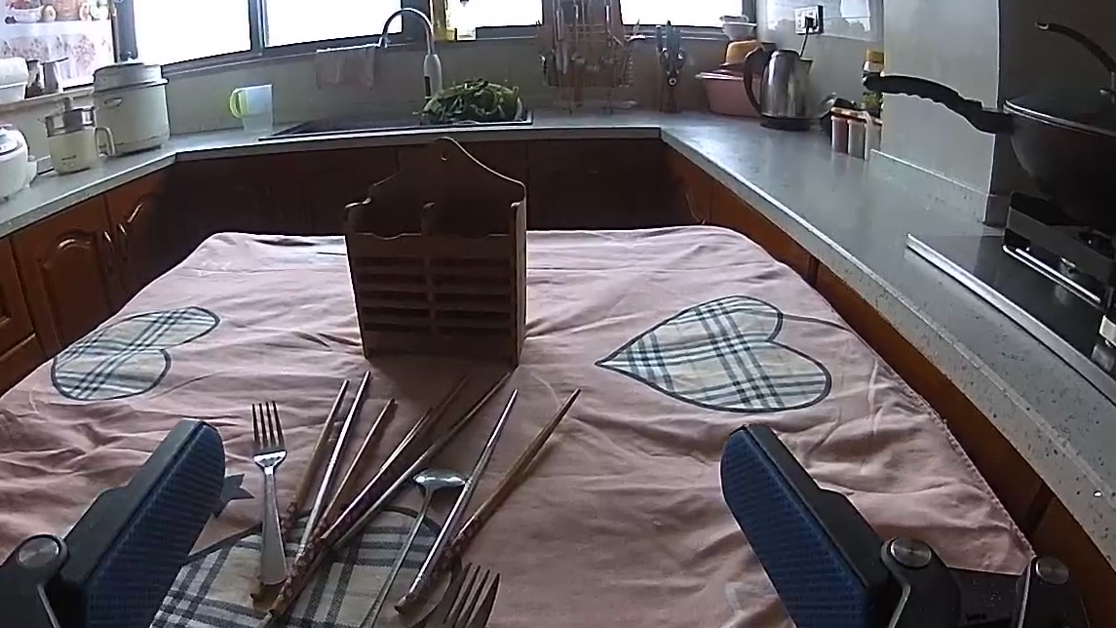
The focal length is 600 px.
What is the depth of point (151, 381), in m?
0.48
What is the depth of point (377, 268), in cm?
50.3
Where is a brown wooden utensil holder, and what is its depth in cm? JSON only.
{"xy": [437, 239], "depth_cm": 48.4}
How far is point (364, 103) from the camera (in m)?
2.09
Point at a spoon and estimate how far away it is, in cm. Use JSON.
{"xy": [437, 477], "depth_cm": 36.0}
